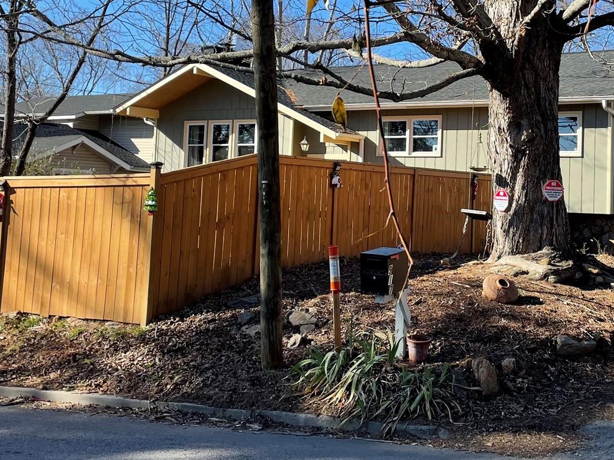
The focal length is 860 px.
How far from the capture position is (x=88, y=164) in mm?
28529

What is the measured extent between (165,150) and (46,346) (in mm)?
14168

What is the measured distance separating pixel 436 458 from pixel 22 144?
22.0 m

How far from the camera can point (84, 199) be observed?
1131 centimetres

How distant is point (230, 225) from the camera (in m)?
11.5

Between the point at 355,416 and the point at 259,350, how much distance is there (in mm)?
1767

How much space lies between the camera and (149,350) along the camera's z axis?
9.89m

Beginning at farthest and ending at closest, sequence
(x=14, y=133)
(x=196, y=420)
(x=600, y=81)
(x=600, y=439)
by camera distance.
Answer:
1. (x=14, y=133)
2. (x=600, y=81)
3. (x=196, y=420)
4. (x=600, y=439)

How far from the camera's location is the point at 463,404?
308 inches

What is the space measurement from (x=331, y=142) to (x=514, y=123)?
10292mm

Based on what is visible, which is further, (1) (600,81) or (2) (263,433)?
(1) (600,81)

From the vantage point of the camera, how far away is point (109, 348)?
1023 cm

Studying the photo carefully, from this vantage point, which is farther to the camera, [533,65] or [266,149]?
[533,65]

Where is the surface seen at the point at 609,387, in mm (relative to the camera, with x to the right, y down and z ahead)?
(3032, 1591, 8460)

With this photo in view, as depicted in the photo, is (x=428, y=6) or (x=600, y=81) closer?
(x=428, y=6)

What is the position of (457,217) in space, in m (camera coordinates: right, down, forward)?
(3.05, -0.24, 17.24)

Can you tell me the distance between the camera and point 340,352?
857 cm

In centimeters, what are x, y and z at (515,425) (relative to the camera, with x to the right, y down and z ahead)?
(182, 171, 751)

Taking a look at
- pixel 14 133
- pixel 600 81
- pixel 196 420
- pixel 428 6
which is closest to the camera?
pixel 196 420

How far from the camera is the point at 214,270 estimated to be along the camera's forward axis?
11.3 m

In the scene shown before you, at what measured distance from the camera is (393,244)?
14.8m

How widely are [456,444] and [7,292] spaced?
7.33m

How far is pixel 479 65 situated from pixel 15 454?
714cm
